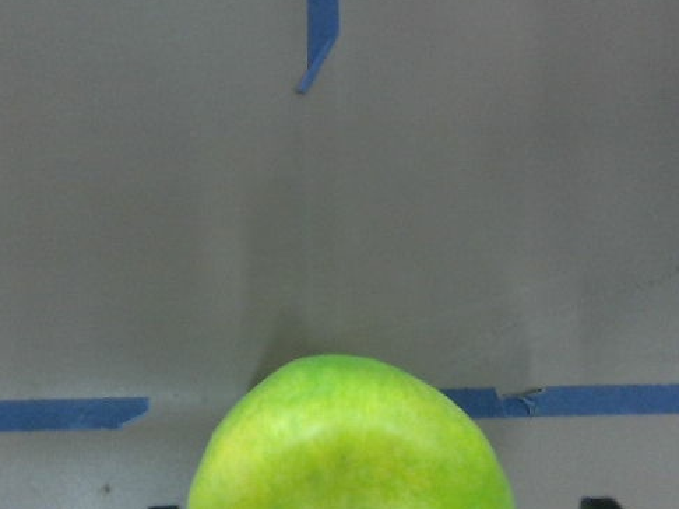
(1) camera to the green apple @ (x=352, y=494) distance pls
Solution: 154 mm
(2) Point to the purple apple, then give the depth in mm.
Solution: not found
